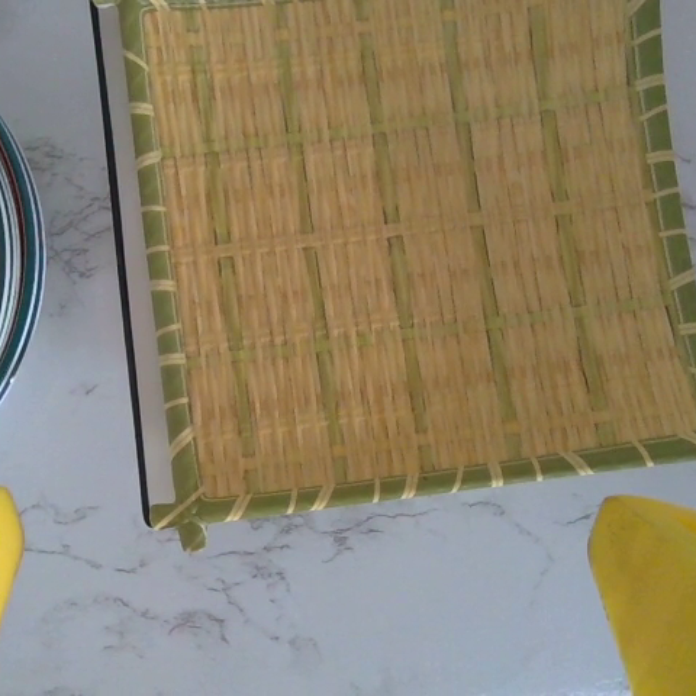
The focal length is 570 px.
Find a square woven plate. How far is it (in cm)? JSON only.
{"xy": [421, 264], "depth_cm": 22.8}
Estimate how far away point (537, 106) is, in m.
0.227
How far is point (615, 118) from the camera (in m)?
0.225
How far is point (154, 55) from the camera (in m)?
0.219
